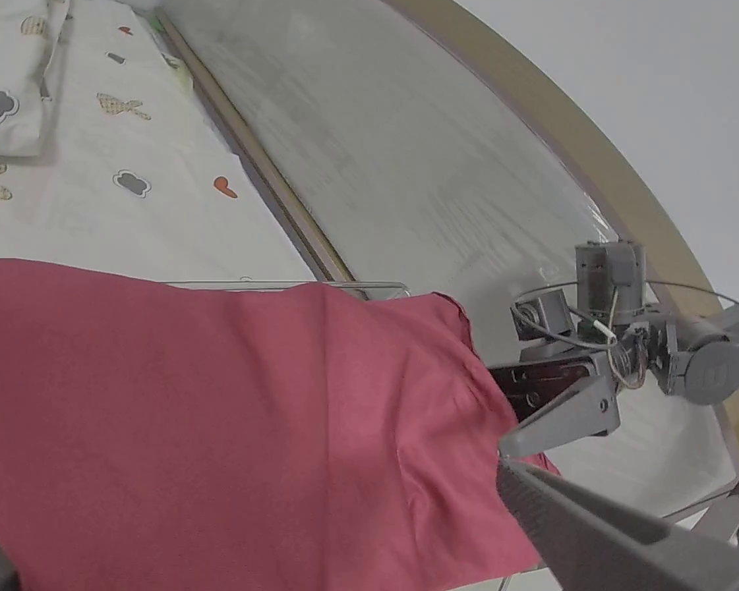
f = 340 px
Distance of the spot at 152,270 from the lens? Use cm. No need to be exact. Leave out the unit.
29

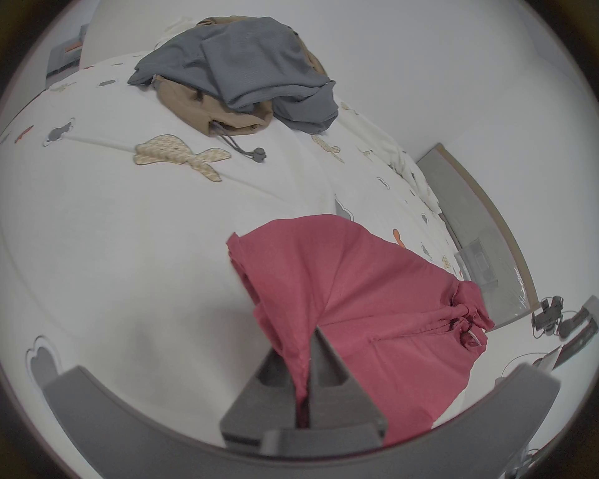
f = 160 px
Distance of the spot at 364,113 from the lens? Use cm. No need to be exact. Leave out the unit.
86

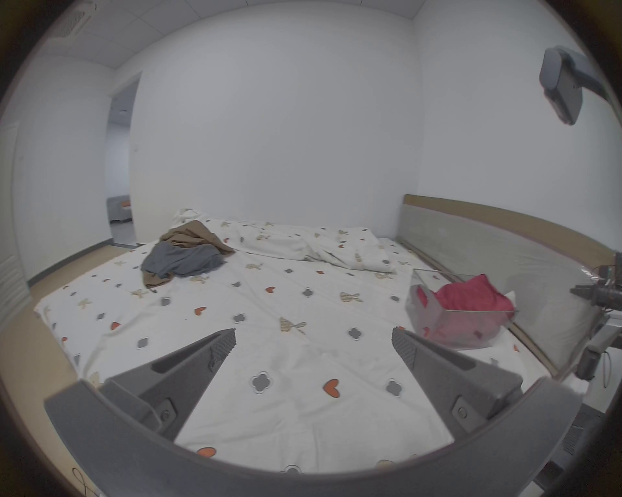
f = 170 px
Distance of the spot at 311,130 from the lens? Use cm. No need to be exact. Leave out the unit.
116

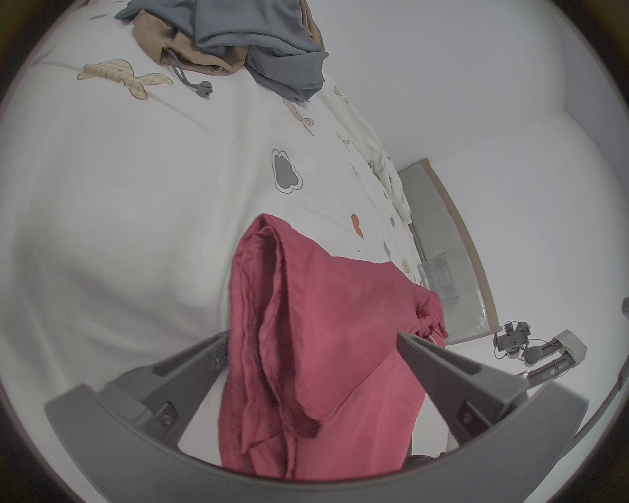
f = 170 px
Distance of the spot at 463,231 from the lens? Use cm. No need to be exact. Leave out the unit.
97

